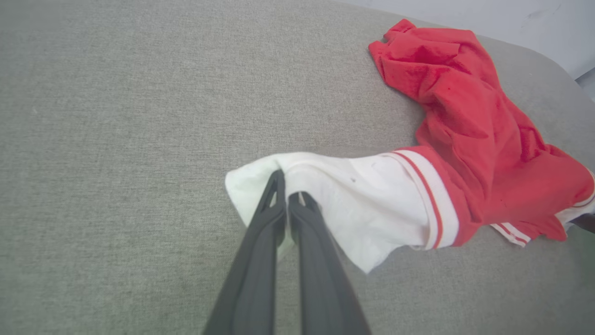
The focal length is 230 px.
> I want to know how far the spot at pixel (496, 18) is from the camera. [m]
Around 0.565 m.
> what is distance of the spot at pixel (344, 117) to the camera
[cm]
Depth: 22.2 cm.
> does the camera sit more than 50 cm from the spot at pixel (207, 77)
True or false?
false
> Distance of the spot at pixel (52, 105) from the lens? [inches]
It's roughly 6.8 in from the lens.
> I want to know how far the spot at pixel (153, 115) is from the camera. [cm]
Close to 18.3 cm.
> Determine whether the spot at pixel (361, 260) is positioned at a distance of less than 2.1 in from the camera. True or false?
false
